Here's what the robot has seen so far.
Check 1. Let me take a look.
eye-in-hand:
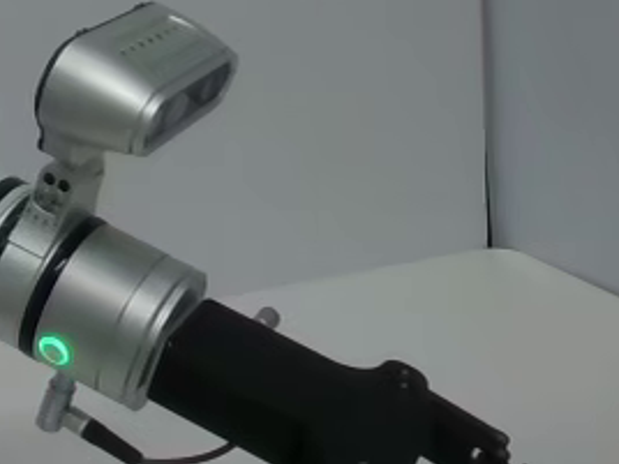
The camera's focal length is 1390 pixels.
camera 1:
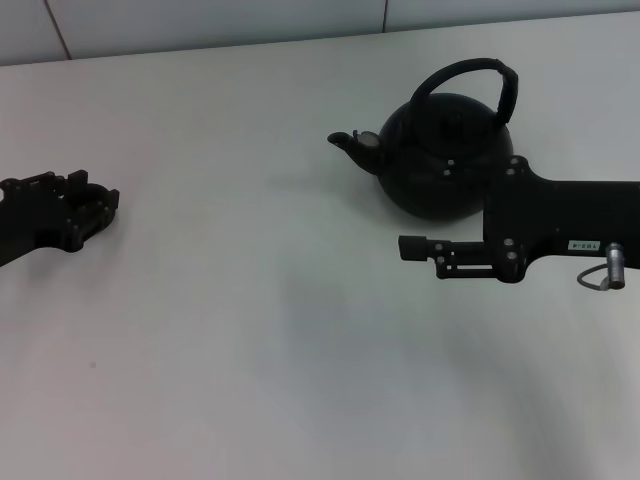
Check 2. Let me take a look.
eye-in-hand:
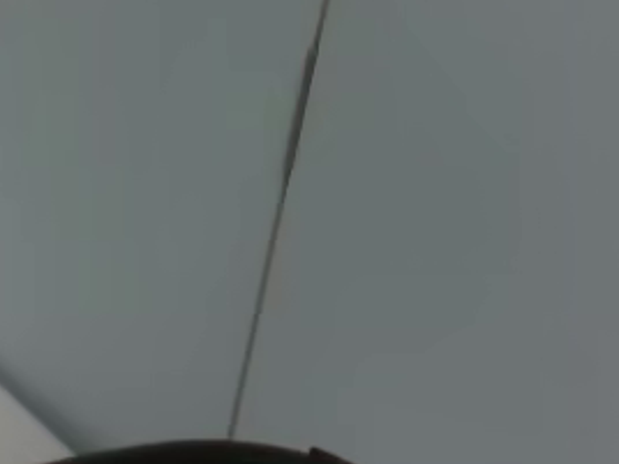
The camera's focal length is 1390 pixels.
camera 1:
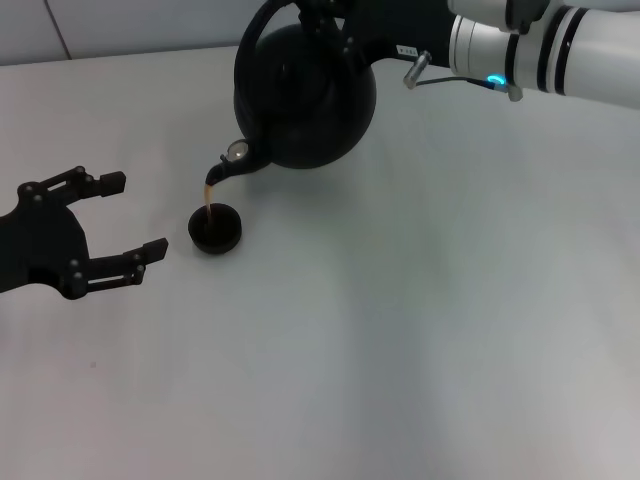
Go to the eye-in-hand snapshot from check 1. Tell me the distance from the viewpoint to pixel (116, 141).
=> That's 48.1 cm.
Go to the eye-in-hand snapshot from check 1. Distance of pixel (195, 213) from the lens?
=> Roughly 89.1 cm from the viewpoint.
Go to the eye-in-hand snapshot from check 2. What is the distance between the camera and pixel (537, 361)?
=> Estimated at 42.5 cm.
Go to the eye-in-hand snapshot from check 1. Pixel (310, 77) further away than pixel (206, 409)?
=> yes
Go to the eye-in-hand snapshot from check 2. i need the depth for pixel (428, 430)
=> Around 45.8 cm.
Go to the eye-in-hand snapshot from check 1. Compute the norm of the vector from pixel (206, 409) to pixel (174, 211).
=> About 39.8 cm, straight-line.
